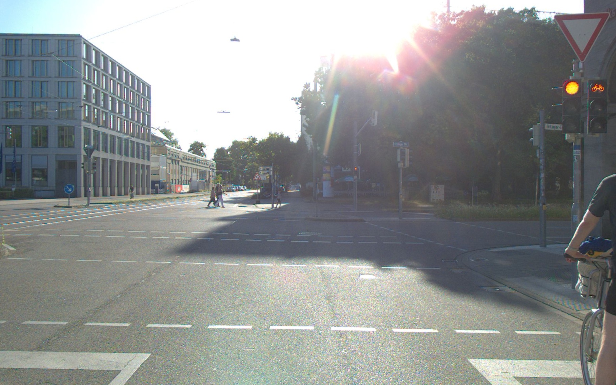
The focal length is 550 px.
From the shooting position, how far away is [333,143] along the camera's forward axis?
49.8 meters

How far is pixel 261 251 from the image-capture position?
1376 centimetres

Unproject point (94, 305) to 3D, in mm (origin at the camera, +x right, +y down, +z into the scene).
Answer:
(-2804, 1419, 7239)

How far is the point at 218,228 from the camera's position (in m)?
19.9

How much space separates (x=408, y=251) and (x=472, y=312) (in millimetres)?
6985

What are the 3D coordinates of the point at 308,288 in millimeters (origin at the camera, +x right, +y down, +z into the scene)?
(4, 1473, 8828)

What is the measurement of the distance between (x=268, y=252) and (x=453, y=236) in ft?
24.2

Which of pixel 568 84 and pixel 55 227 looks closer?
pixel 568 84

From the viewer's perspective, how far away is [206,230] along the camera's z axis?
1933 cm

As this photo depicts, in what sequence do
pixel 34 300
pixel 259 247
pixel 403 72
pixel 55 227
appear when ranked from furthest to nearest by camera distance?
1. pixel 403 72
2. pixel 55 227
3. pixel 259 247
4. pixel 34 300

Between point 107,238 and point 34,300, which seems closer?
point 34,300

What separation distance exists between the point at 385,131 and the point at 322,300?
1465 inches

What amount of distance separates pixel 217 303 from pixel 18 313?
242 centimetres

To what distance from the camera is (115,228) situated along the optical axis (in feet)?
63.4

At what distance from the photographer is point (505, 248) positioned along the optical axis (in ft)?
47.6

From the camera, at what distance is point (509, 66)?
41842 millimetres

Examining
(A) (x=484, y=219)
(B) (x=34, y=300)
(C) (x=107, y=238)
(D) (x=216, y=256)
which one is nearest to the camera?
(B) (x=34, y=300)

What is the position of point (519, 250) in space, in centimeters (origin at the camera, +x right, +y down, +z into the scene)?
(544, 141, 1401)

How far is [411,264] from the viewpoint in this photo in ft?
38.5

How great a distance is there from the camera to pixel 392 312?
283 inches

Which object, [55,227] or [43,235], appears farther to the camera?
[55,227]

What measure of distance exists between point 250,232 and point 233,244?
377 centimetres

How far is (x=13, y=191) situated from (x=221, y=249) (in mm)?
64661
